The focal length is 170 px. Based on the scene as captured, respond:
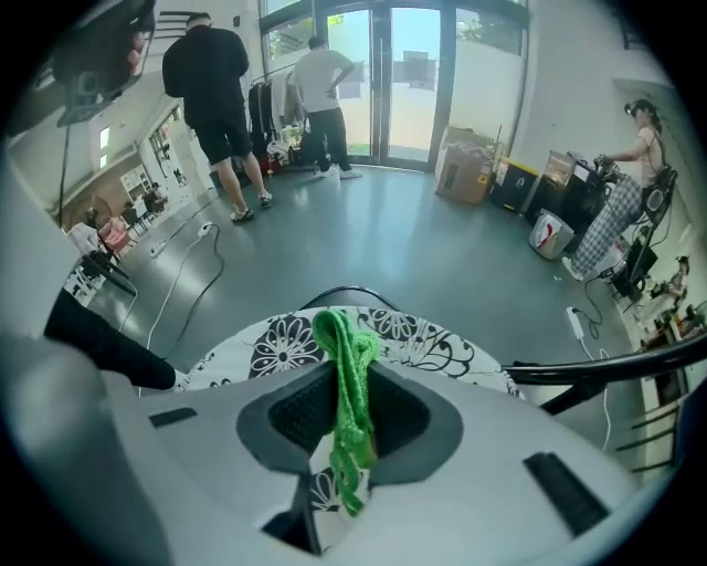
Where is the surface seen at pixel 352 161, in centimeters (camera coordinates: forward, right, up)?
(217.0, 0.1, 176.1)

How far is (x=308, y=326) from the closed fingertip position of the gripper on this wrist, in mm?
72

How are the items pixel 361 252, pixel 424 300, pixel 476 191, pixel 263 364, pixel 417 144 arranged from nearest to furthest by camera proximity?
pixel 263 364
pixel 424 300
pixel 361 252
pixel 476 191
pixel 417 144

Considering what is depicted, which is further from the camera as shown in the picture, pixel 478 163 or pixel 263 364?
pixel 478 163

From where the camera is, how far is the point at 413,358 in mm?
145

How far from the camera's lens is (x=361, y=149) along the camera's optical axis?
202.6cm

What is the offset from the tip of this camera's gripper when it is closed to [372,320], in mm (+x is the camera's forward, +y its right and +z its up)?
(62, 28, 12)

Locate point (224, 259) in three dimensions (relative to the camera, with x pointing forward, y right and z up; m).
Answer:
(0.918, -0.827, 0.137)

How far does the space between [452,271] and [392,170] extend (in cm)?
184.8

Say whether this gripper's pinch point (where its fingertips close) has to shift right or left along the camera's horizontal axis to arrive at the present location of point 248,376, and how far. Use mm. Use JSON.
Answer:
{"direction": "left", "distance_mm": 97}

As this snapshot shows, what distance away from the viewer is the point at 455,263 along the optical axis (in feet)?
2.791

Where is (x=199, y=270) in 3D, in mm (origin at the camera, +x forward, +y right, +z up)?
(857, -998, 66)

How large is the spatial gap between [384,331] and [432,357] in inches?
2.11

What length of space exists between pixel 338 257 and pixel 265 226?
697 mm

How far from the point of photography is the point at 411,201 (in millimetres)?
1346

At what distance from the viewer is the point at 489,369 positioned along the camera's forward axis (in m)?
0.121

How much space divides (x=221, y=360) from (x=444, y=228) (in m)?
1.313

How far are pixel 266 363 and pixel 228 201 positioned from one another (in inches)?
88.25

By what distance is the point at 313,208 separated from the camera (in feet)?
4.256

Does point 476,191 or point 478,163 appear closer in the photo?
point 478,163

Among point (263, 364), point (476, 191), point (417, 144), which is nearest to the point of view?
point (263, 364)

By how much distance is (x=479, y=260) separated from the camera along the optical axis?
864 mm

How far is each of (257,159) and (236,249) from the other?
199.4cm

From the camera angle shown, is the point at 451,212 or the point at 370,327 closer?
the point at 370,327

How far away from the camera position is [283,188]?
1.675 m

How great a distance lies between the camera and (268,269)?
856mm

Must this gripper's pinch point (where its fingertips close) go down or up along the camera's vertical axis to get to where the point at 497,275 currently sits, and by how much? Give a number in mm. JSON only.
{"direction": "up", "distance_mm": 80}
